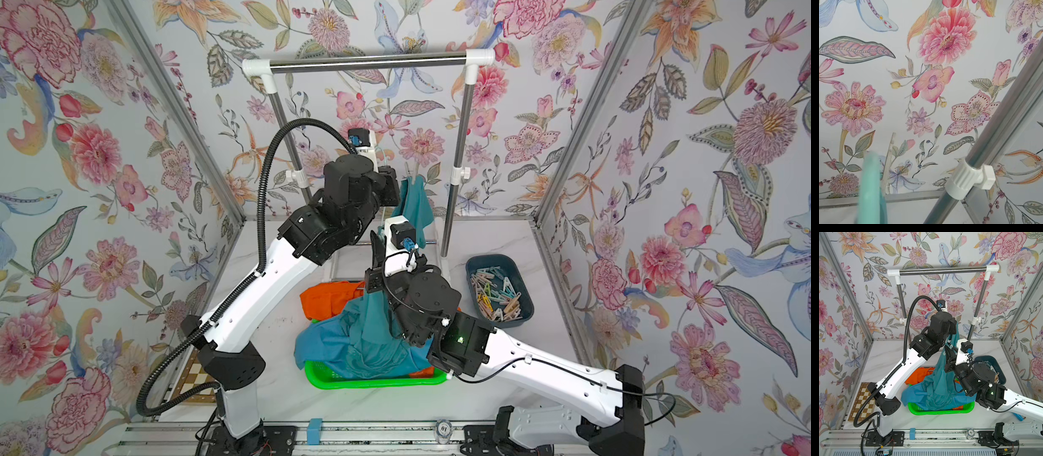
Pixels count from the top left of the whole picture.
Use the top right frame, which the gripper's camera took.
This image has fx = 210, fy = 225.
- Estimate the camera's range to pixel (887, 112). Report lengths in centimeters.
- 53.2 centimeters
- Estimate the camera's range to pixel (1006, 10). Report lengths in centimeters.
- 51.9 centimeters
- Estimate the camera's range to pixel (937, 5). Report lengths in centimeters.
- 43.9 centimeters
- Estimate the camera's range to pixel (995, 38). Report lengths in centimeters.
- 54.9 centimeters
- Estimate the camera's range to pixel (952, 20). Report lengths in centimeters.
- 47.4 centimeters
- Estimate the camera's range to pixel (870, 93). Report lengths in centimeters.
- 47.8 centimeters
